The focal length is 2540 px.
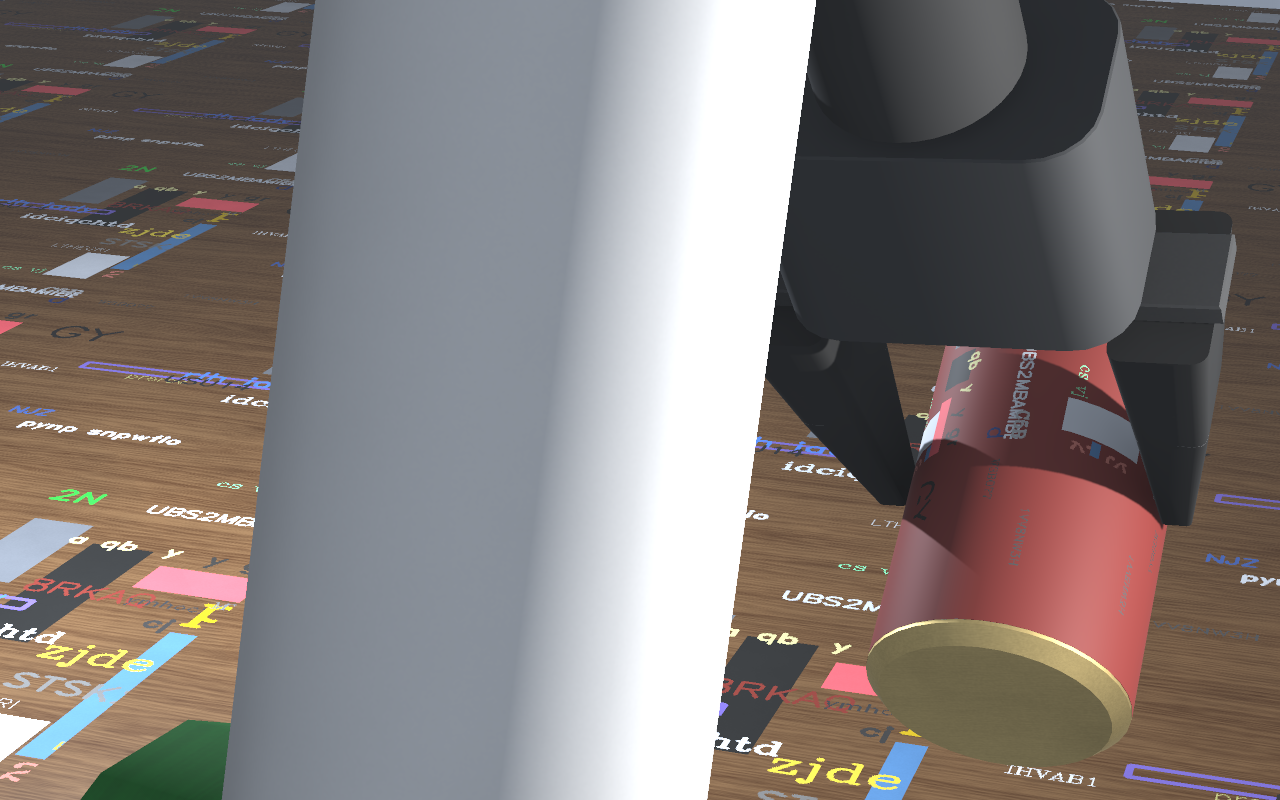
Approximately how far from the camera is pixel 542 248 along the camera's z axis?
368 mm

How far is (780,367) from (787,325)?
13 mm

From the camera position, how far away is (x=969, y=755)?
25.51 inches

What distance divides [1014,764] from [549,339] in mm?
313

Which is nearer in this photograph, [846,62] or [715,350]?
[715,350]

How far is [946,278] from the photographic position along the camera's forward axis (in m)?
0.550

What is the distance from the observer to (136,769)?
0.422m

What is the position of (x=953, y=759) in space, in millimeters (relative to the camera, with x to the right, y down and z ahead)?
(120, 138, 974)

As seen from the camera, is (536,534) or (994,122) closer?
(536,534)

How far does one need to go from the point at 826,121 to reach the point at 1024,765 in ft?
0.644

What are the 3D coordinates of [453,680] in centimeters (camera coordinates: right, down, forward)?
(-2.8, 4.1, 37.5)

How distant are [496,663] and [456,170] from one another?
0.073 m

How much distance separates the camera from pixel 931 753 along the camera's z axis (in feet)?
3.211

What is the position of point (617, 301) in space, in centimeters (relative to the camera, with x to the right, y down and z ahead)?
(-0.3, -1.4, 37.3)

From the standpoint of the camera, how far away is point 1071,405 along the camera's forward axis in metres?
0.635

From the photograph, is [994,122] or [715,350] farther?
[994,122]

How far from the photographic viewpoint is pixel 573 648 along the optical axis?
37.8 cm

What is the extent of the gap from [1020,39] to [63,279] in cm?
117.2

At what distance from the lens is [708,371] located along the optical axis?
384 mm

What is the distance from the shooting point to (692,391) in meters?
0.383

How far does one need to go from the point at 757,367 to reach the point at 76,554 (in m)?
0.815
